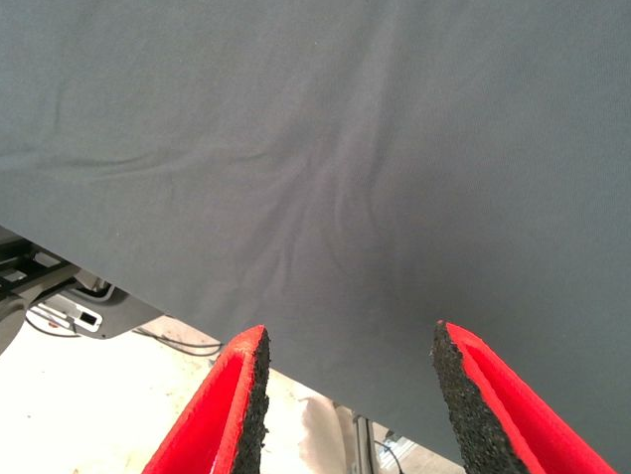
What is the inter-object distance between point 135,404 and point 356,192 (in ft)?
4.987

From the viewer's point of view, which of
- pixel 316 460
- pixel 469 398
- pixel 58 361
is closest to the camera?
pixel 469 398

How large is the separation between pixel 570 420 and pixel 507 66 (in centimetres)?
27.7

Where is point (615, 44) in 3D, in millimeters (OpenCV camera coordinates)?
(162, -104, 207)

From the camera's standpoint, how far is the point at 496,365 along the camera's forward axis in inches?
3.06

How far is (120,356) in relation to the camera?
4.420 ft

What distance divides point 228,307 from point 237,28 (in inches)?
6.91

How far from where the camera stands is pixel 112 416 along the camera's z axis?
1.437 m

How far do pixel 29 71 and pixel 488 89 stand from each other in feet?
0.858

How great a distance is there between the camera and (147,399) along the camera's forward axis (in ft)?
4.614

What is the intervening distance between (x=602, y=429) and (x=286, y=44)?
37.4cm

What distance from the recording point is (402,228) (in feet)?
0.809

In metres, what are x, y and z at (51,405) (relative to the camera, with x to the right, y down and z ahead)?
(-1.003, 0.641, 1.427)

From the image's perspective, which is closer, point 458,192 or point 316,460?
point 458,192

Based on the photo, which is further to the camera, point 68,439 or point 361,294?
point 68,439

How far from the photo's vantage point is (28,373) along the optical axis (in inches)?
54.28

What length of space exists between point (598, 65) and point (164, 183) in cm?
26.0

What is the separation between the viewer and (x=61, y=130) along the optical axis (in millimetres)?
230

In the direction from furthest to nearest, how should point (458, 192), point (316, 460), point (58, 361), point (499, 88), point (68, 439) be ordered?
point (68, 439)
point (58, 361)
point (316, 460)
point (458, 192)
point (499, 88)

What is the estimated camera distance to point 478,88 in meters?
0.216

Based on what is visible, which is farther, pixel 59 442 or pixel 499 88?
pixel 59 442

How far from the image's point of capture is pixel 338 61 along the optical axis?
0.213 m

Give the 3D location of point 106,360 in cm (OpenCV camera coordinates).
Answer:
(-74.9, 44.2, 135.6)
